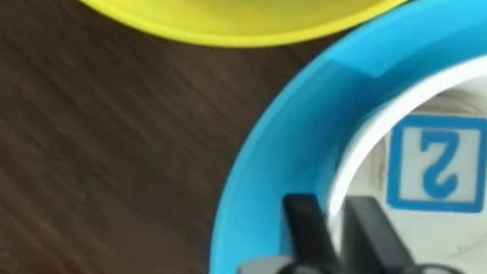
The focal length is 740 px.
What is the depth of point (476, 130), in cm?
25.5
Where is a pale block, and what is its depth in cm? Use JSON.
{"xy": [440, 162], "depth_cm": 26.0}
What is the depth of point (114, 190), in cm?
29.9
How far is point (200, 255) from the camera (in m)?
0.299
